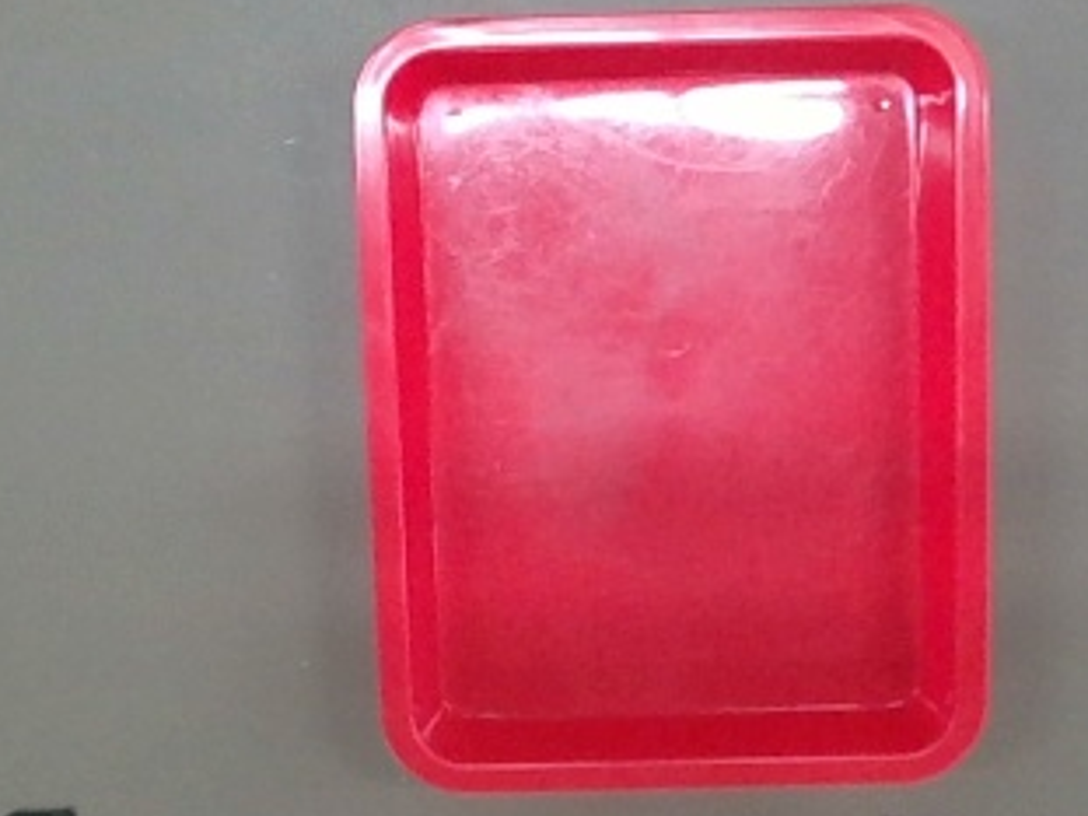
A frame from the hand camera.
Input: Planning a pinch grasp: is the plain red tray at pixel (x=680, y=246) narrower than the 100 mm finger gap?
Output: No.
